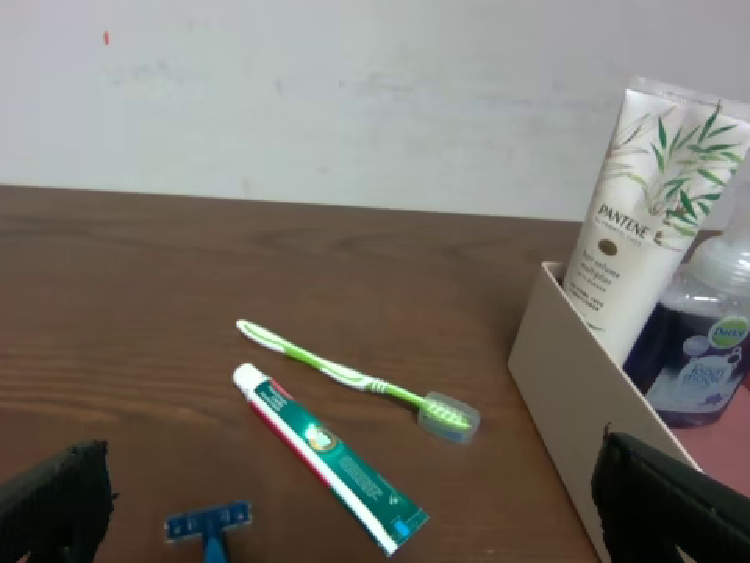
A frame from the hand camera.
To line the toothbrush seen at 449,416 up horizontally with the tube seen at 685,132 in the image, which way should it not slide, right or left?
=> left
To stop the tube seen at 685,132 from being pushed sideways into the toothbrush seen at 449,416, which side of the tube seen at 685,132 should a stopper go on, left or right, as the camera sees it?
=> left
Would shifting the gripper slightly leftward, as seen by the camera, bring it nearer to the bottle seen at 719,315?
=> no
